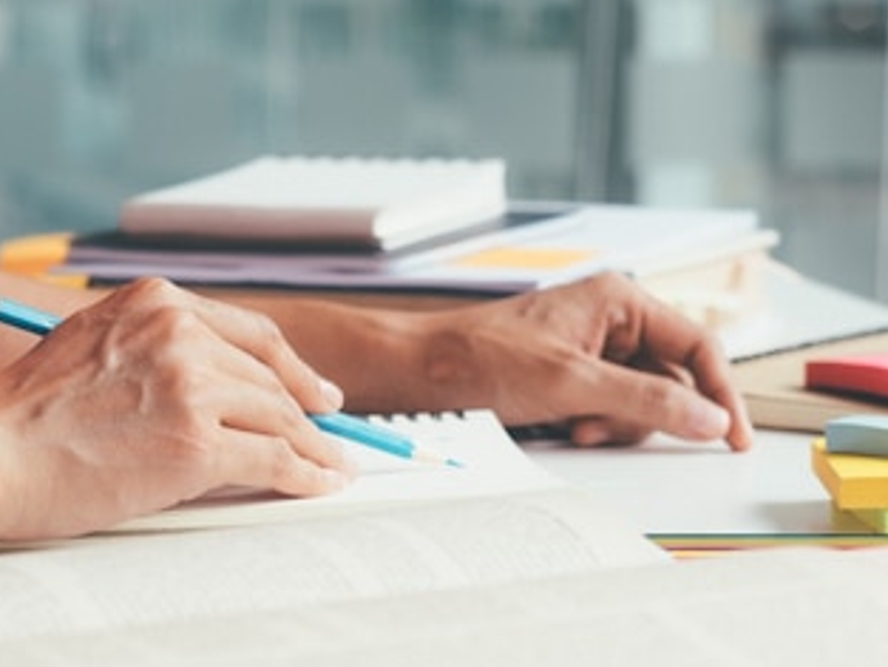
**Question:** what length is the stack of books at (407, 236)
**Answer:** around 0.30 m

